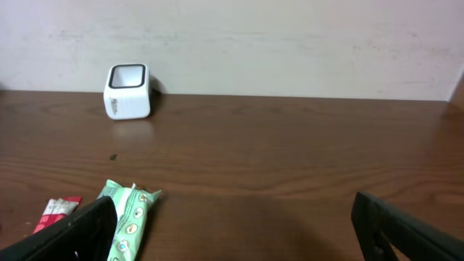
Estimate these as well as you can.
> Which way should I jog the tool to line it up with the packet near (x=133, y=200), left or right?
left
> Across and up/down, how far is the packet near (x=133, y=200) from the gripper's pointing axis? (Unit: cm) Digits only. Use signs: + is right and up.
-11, -12
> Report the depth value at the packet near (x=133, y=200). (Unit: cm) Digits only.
27
